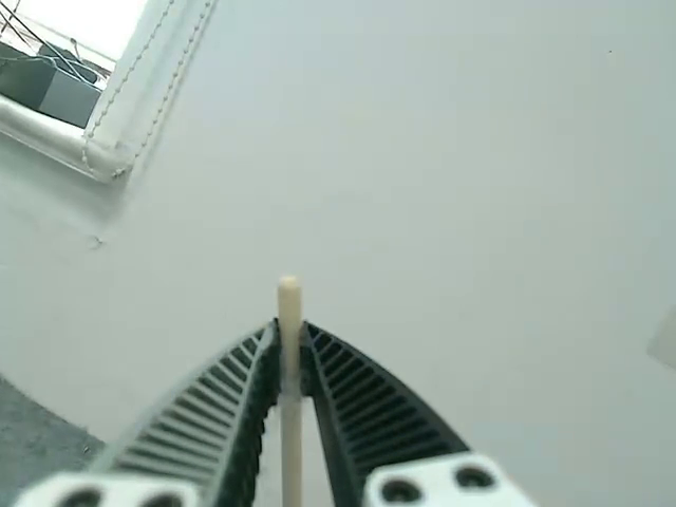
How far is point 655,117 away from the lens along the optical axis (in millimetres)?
431

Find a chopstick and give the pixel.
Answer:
(287, 301)

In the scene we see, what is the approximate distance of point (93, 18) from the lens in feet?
1.789

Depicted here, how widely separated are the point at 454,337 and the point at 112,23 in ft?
1.669

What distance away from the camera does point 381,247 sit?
462mm

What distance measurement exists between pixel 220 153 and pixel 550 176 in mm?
320

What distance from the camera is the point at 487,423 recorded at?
0.453 meters

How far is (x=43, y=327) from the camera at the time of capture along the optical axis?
50.9cm

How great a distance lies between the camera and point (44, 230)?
50.7cm

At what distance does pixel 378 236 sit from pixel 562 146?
7.37 inches

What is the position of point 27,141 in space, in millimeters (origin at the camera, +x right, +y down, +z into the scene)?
(-316, -116, 487)

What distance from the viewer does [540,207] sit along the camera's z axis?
44.4 cm

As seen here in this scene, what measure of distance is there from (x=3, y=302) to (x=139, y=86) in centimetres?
27.4

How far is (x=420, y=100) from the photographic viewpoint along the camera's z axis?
45.7cm

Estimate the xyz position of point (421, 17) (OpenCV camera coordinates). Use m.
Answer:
(0.079, -0.227, 0.457)
